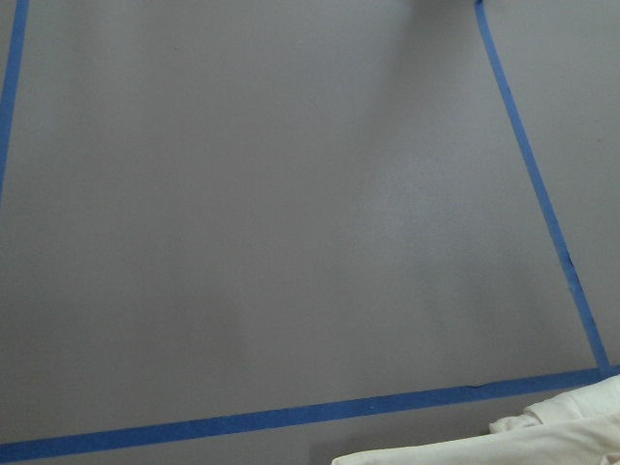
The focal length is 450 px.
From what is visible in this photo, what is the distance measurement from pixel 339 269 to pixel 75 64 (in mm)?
256

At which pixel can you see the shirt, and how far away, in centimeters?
(542, 442), 26.4 centimeters

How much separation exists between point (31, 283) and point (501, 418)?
0.307m

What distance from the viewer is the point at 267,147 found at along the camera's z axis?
339 mm

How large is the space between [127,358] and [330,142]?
20.8 cm

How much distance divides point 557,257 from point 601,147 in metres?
0.121

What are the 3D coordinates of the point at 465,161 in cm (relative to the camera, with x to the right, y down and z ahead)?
(12.3, -5.9, 35.9)

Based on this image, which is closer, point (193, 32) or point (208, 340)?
point (208, 340)

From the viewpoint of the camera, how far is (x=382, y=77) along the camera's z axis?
38.1 centimetres

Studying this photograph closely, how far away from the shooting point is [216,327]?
283mm

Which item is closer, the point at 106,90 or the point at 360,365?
the point at 360,365

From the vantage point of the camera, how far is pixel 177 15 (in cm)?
37.7

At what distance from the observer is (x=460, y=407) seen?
0.285 meters

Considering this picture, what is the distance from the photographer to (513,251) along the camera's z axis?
33.3 centimetres

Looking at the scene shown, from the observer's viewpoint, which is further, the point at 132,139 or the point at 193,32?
the point at 193,32

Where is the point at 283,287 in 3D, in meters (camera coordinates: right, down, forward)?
(-0.018, 0.035, 0.299)

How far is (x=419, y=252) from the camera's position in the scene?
32.3cm

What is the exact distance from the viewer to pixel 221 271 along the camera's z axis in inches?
11.71
